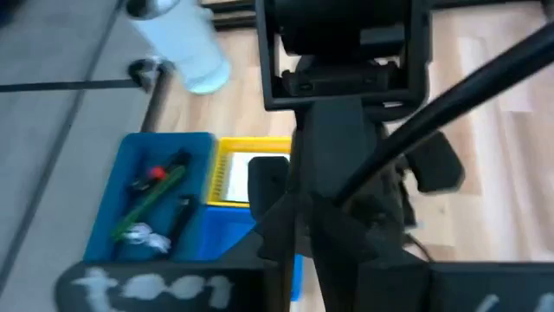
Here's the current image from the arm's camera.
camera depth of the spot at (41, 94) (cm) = 200.5
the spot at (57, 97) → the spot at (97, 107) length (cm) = 39.2
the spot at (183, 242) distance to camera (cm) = 46.7
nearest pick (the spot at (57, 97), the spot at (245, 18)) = spot at (245, 18)
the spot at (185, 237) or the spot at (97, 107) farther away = spot at (97, 107)
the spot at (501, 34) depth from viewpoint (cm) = 49.6
